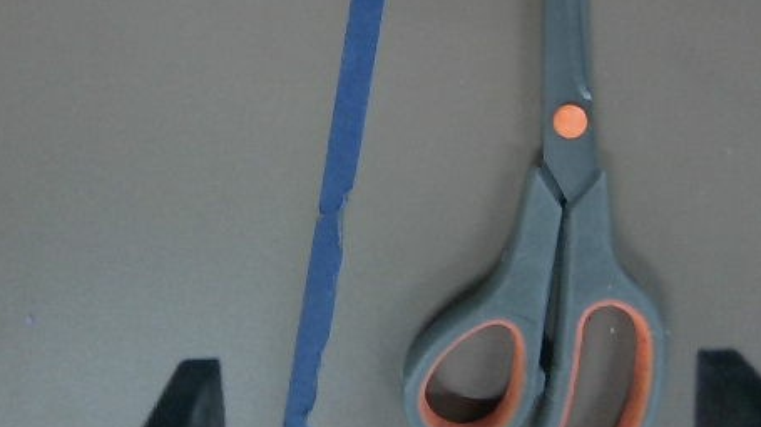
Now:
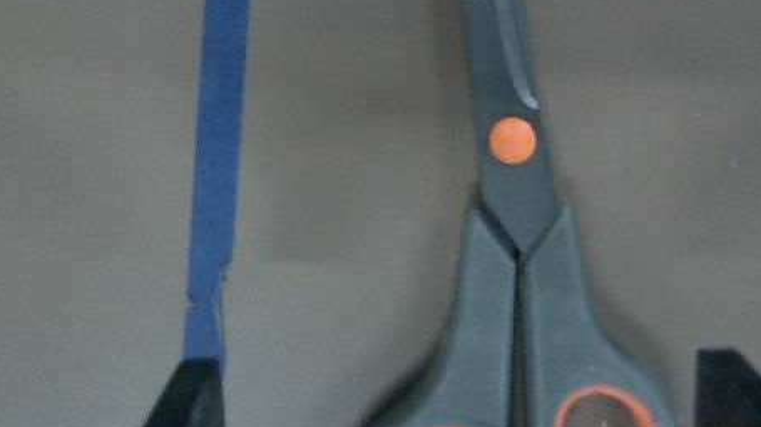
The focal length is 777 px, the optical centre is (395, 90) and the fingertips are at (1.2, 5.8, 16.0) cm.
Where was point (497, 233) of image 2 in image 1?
[551, 185]
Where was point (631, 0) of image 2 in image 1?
[668, 26]
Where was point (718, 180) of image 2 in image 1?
[717, 162]
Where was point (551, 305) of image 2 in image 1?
[584, 241]
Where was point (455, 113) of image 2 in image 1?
[529, 96]
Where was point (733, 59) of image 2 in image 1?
[738, 75]
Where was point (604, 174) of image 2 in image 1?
[633, 151]
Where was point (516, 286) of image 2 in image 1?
[561, 225]
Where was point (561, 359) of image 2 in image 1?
[588, 279]
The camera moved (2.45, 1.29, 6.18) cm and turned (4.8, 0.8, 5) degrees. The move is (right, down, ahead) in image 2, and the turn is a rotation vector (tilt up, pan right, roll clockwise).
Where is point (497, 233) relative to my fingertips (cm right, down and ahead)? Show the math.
Same point in image 1: (551, 185)
Lens distortion: small
Without the rotation = (551, 185) rotated by (-4.8, -0.8, -5) degrees = (552, 238)
Disparity in x = 552 - 497 = 55 px
Pixels from centre = 552 - 395 = 157 px
Depth = (focal length * move right - pixels from centre * move ahead) / disparity = (777 * 2.45 - 157 * 6.18) / 55 = (1903.65 - 970.26) / 55 = 933.39 / 55 = 17.0 cm
Right of the camera = (x - centre x) * depth / focal length = (497 - 395) * 17.0 / 777 = 2.2 cm
Down from the camera = (y - centre y) * depth / focal length = (233 - 90) * 17.0 / 777 = 3.1 cm
Offset = (right, down, depth) - fingertips = (2.2, 3.1, 17.0) - (1.2, 5.8, 16.0) = (1.0, -2.7, 1.0) cm
Is that point where the fingertips would close? no
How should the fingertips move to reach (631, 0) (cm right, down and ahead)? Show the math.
Same point in image 1: (668, 26)
Lens distortion: small
Without the rotation = (668, 26) rotated by (-4.8, -0.8, -5) degrees = (651, 68)
Disparity in y = 68 - 0 = 68 px
Pixels from centre = 68 - 90 = -22 px
Depth = (focal length * move down - pixels from centre * move ahead) / disparity = (777 * 1.29 - (-22) * 6.18) / 68 = (1002.33 - (-135.96)) / 68 = 1138.29 / 68 = 16.7 cm
Right of the camera = (x - centre x) * depth / focal length = (631 - 395) * 16.7 / 777 = 5.1 cm
Down from the camera = (y - centre y) * depth / focal length = (0 - 90) * 16.7 / 777 = -1.9 cm
Offset = (right, down, depth) - fingertips = (5.1, -1.9, 16.7) - (1.2, 5.8, 16.0) = (3.9, -7.7, 0.7) cm
Is that point where the fingertips would close? no
